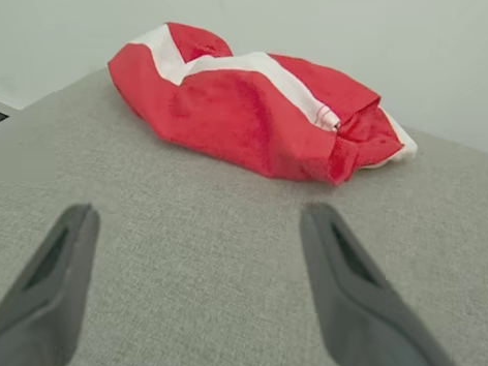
length the garment please roughly 24.7 centimeters
depth of the garment roughly 34.8 centimeters
